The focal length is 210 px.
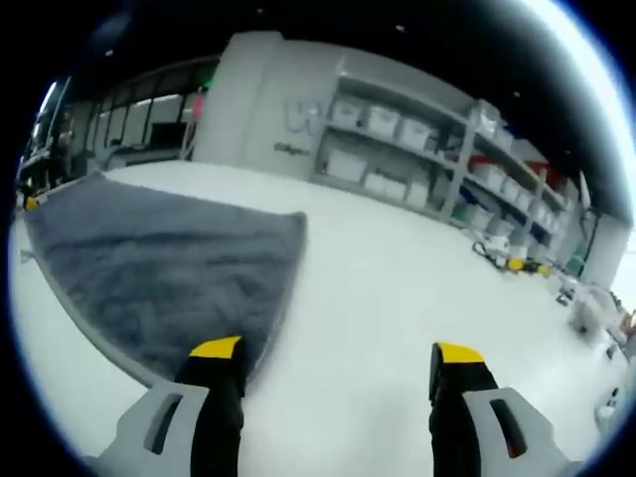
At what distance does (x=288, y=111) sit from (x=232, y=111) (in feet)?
2.356

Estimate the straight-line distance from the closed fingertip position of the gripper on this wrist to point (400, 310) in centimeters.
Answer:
10.2

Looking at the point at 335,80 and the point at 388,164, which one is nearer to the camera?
the point at 335,80

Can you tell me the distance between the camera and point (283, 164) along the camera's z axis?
2.439 m

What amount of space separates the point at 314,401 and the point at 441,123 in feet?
9.336

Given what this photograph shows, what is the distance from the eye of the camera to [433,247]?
1.549 ft

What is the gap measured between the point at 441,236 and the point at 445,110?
1.842m

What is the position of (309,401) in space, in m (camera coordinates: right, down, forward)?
(-0.012, 0.089, 0.099)

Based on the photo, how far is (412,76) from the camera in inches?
75.58

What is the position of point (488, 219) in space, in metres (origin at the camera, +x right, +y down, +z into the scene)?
(2.014, -0.381, 2.129)

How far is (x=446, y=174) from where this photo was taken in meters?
2.392

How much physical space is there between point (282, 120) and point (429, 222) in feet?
7.411

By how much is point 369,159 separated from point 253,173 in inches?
76.47

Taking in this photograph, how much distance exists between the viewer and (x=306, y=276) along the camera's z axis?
22.1 centimetres

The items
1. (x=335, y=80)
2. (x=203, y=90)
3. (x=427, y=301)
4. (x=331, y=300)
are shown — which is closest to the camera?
(x=331, y=300)

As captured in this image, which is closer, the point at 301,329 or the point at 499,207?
the point at 301,329

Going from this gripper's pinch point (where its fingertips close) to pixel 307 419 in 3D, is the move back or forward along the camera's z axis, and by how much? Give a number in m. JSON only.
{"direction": "back", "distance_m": 0.040}

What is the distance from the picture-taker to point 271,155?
2.383 m

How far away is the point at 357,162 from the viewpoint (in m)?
2.084

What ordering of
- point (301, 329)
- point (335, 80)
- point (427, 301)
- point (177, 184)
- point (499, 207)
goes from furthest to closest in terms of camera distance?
point (499, 207)
point (335, 80)
point (177, 184)
point (427, 301)
point (301, 329)

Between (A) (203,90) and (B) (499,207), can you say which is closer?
(A) (203,90)

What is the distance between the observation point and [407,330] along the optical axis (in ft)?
0.591

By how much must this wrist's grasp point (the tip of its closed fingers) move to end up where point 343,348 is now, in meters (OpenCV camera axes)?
(-0.002, 0.019, 0.018)

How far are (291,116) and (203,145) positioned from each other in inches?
46.94

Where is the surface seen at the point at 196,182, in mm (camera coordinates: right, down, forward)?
(-379, -188, 484)

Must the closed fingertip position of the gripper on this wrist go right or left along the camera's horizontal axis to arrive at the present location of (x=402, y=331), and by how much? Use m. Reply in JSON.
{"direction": "right", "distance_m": 0.056}

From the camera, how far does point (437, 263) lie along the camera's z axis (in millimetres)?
373
